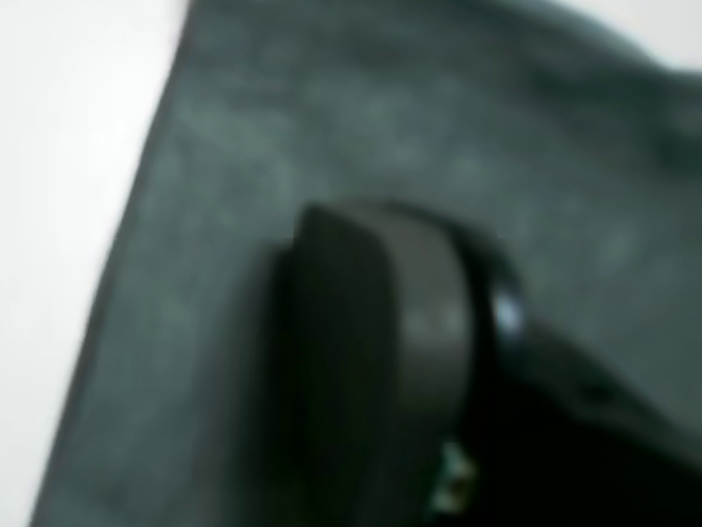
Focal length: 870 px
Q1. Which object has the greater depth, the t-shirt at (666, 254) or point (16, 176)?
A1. That would be the t-shirt at (666, 254).

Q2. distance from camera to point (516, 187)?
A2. I'd estimate 0.138 meters.

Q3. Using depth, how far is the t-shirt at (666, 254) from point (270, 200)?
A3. Roughly 0.058 meters.

